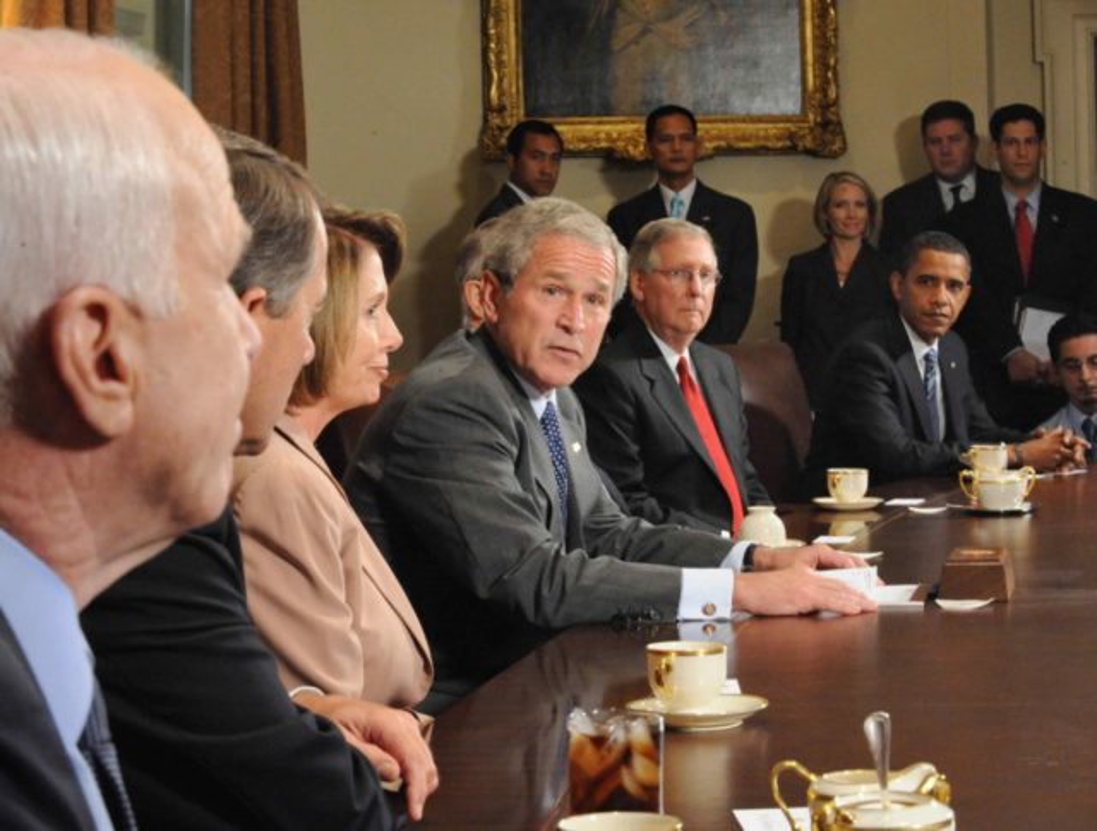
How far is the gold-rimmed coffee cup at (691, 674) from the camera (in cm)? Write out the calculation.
Edges: (647, 673), (727, 673)
Physical span ≈ 9.0 cm
Apparent span = 727 - 647 = 80 px
Focal length ≈ 1900 px
Depth = focal length · physical span / apparent span = 1900 · 9.0 / 80 = 213.8 cm
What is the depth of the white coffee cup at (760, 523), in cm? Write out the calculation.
Edges: (737, 534), (787, 534)
Physical span ≈ 9.5 cm
Apparent span = 787 - 737 = 50 px
Depth = focal length · physical span / apparent span = 1900 · 9.5 / 50 = 361.0 cm
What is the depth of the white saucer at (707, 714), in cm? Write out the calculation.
Edges: (627, 708), (768, 703)
Physical span ≈ 15.7 cm
Apparent span = √((768 - 627)² + (708 - 703)²) = 141 px
Depth = focal length · physical span / apparent span = 1900 · 15.7 / 141 = 211.6 cm
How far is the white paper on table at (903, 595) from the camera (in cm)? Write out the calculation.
Edges: (874, 595), (925, 595)
Physical span ≈ 8.3 cm
Apparent span = 925 - 874 = 51 px
Depth = focal length · physical span / apparent span = 1900 · 8.3 / 51 = 309.2 cm
